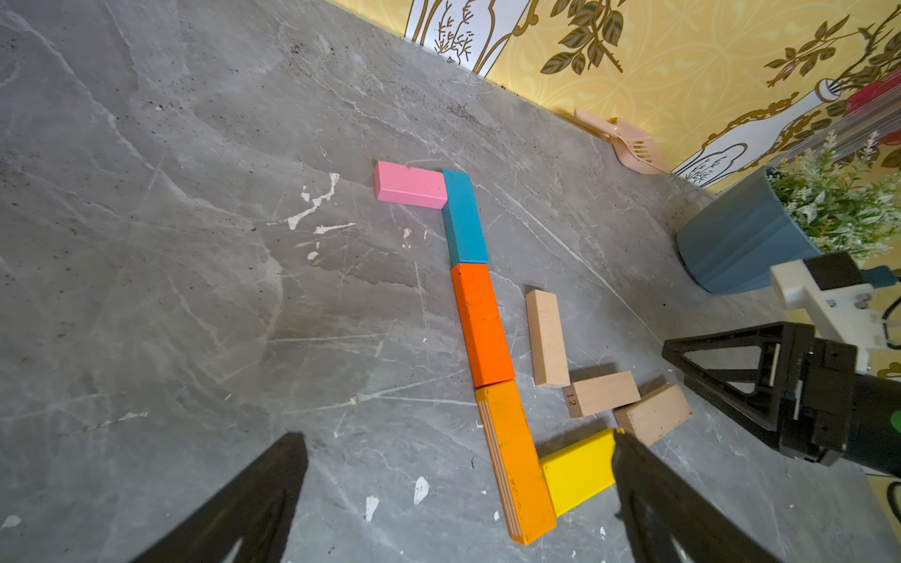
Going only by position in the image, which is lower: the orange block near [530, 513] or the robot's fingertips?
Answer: The orange block near [530, 513] is lower in the image.
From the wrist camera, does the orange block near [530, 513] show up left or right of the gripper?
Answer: For alignment with the orange block near [530, 513], the direction of travel is right.
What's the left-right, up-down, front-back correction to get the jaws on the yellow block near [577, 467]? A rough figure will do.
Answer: Along the gripper's own axes, the yellow block near [577, 467] is offset from the fingertips by 88 mm right, 129 mm down and 79 mm forward.
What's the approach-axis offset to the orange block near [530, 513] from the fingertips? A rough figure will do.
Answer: The approach depth from the fingertips to the orange block near [530, 513] is about 50 mm.
